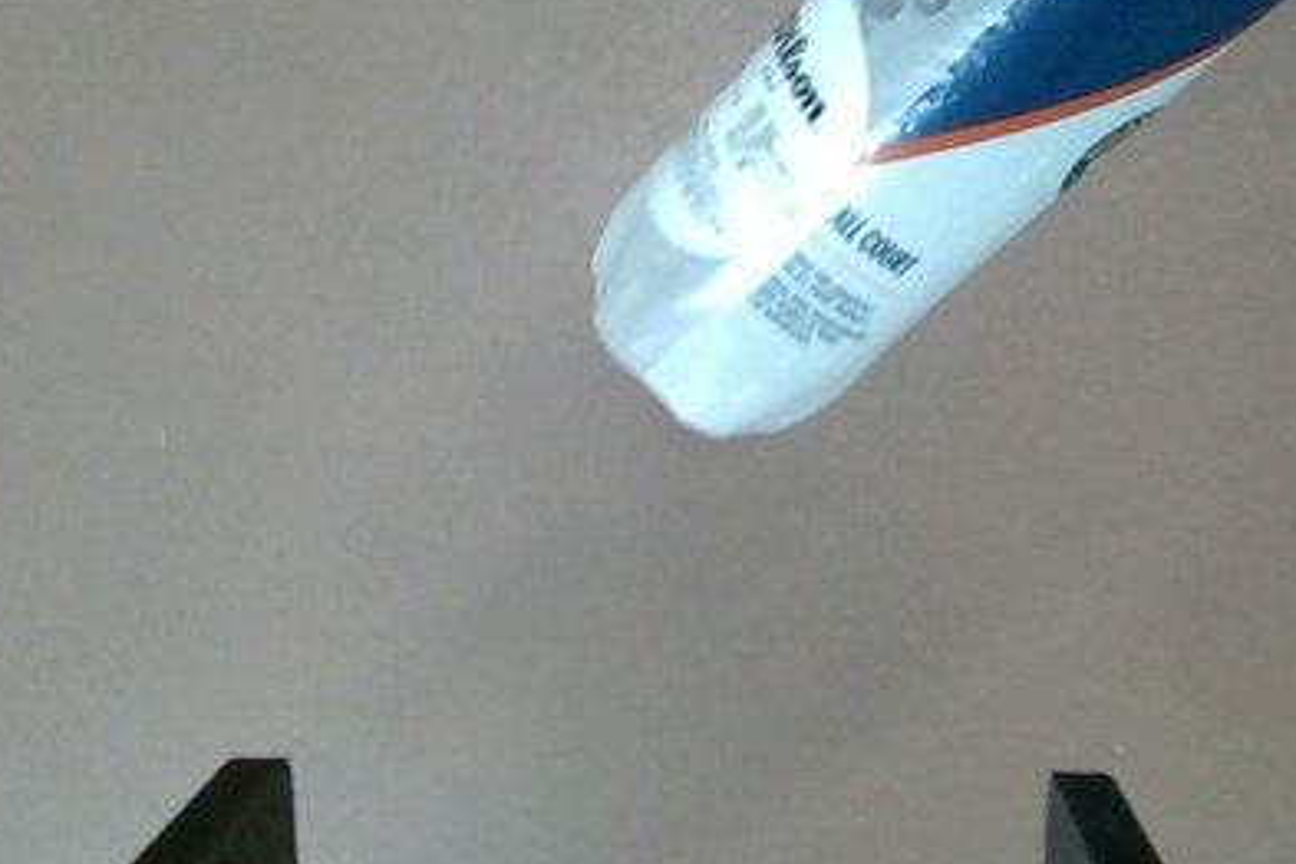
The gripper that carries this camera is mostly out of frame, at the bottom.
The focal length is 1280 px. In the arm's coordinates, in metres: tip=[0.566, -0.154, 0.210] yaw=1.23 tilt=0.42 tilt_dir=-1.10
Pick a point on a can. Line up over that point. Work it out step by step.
Can: pixel (1040, 14)
Spot straight below the gripper: (943, 298)
Gap right in the picture ~ 0.029 m
Gap up in the picture ~ 0.087 m
Picture right, in the arm's axes = (cos(yaw), sin(yaw)) = (cos(1.23), sin(1.23)) = (0.334, 0.942)
Picture up, in the arm's axes = (-sin(yaw), cos(yaw)) = (-0.942, 0.334)
Move = gap right * picture right + gap up * picture up = 0.029 * (0.334, 0.942) + 0.087 * (-0.942, 0.334) = (-0.072, 0.056) m
Goal = tip + move = (0.566, -0.154) + (-0.072, 0.056) = (0.494, -0.098) m
Distance to move = sqrt((-0.072)**2 + 0.056**2) = 0.091 m
Lined up already (within 0.02 m)? 0.091 >= 0.02, so no
